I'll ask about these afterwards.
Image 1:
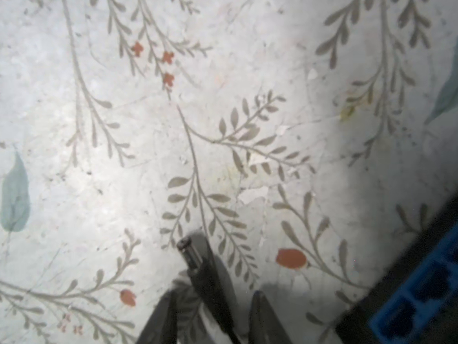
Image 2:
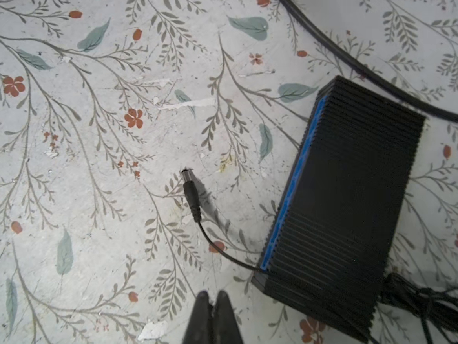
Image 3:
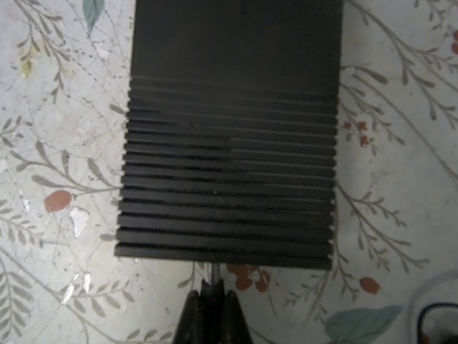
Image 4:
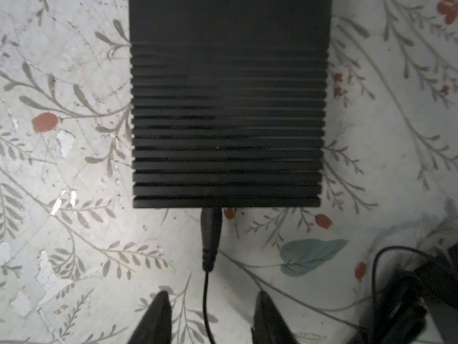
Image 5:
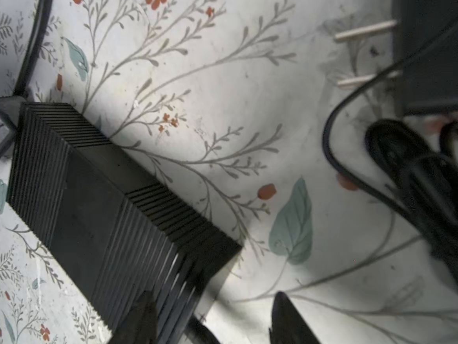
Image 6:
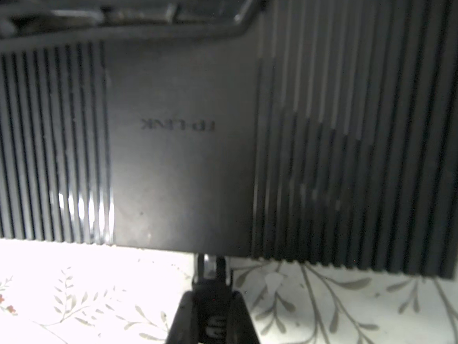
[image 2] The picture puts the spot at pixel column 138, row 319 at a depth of 17.0 cm.
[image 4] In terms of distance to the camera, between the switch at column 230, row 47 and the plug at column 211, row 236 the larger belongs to the plug.
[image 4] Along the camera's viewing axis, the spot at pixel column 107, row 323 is 12.6 cm out.
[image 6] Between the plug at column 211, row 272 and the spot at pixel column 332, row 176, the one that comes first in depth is the spot at pixel column 332, row 176.
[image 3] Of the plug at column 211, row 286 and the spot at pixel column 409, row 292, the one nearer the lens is the plug at column 211, row 286.
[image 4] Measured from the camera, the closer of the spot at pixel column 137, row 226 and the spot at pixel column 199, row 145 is the spot at pixel column 199, row 145.
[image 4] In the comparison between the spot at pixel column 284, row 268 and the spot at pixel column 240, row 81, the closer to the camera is the spot at pixel column 240, row 81.
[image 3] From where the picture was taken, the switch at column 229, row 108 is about 8.0 cm away.
